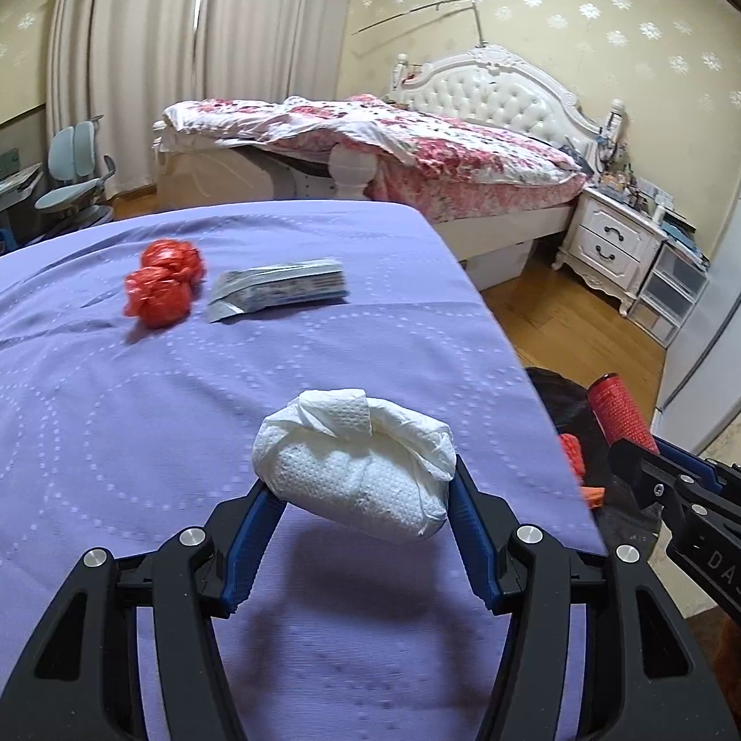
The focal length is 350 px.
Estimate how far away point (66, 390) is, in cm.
16.8
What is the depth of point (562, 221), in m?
1.526
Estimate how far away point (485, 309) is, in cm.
25.6
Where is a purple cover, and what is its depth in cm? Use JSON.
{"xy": [72, 408], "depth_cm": 16.0}
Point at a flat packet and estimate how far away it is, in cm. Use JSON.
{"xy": [281, 288], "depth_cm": 22.5}
